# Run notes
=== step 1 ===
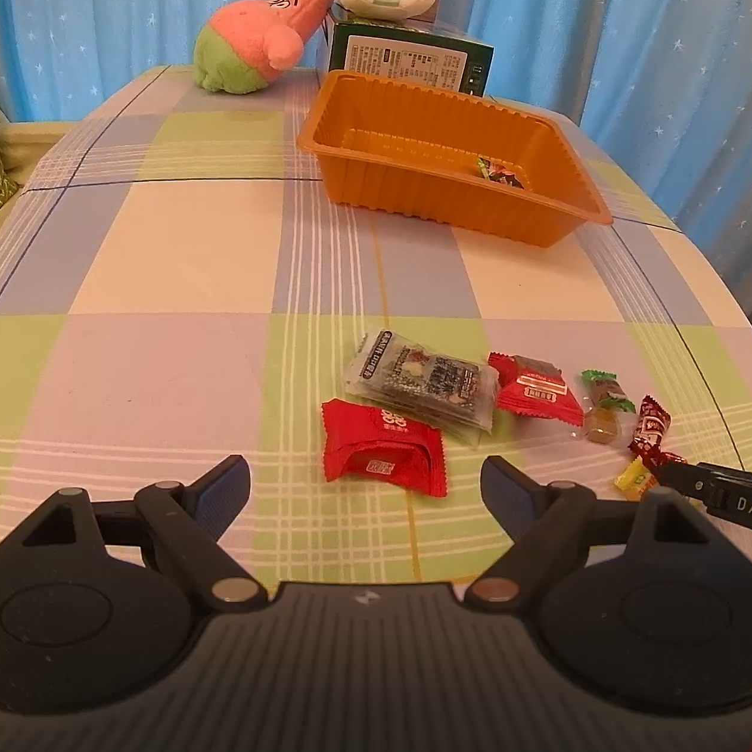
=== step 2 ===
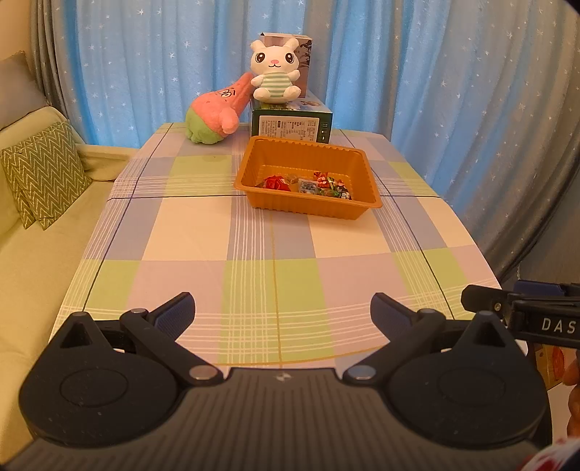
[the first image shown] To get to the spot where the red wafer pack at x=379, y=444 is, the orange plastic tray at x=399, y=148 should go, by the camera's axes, 3.0 cm to the left, 27.0 cm down and 24.6 cm back.
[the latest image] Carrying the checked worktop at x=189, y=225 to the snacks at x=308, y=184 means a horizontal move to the right in the frame.
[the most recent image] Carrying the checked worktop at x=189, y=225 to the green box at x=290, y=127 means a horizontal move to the right in the frame.
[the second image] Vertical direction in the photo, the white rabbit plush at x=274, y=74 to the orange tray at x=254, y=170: down.
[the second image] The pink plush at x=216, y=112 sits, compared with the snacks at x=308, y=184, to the left in the photo.
